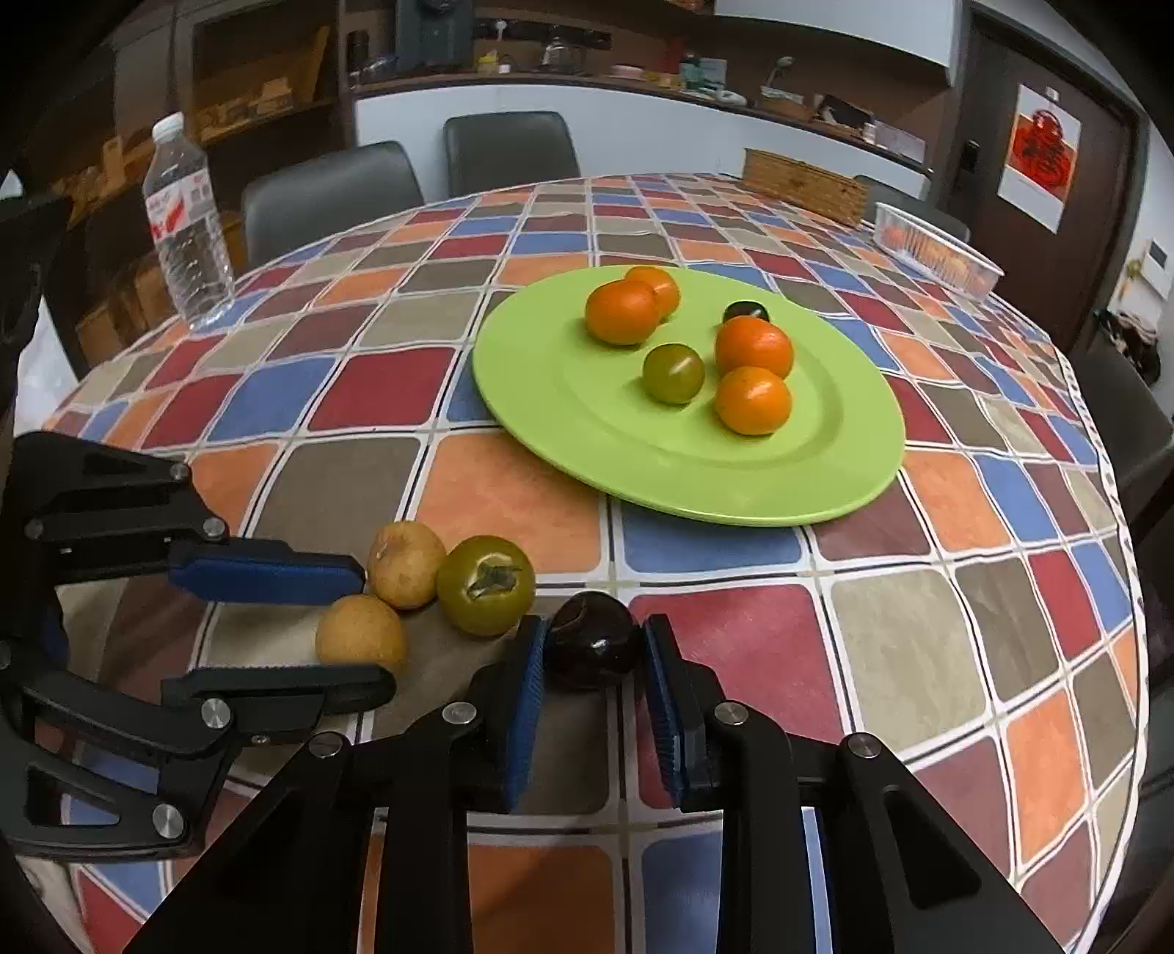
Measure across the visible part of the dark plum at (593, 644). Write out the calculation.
Actual size ≈ 2.7 cm
Edge pixels: (587, 591), (598, 689)
Size in pixels = √((598 - 587)² + (689 - 591)²) = 99 px
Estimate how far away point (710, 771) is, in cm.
6.8
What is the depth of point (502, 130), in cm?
81.9
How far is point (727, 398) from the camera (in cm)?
18.0
